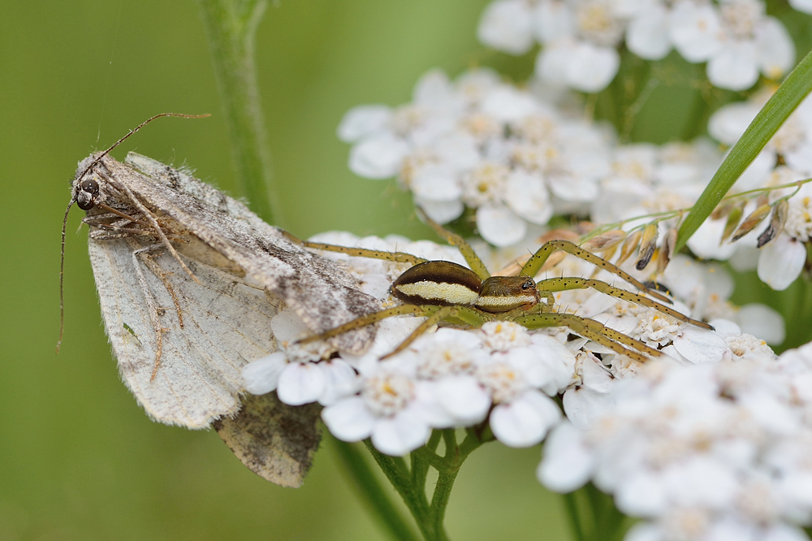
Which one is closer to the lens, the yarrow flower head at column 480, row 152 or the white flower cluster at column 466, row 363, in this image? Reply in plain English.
The white flower cluster, it seems.
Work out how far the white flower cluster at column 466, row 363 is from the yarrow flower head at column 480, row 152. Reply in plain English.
Just about 0.9 inches.
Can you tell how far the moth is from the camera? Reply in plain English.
I'd say 2.1 inches.
